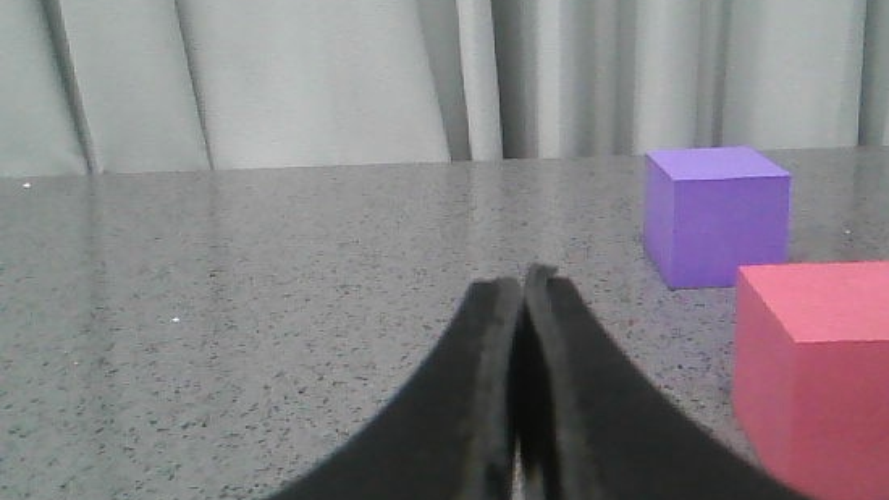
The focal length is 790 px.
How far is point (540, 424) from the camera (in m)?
0.094
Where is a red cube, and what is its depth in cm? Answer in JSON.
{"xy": [860, 372], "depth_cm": 24.2}
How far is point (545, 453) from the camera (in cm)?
8.7
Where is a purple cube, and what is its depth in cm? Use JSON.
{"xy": [716, 207], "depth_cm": 40.4}
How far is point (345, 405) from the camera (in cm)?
31.7
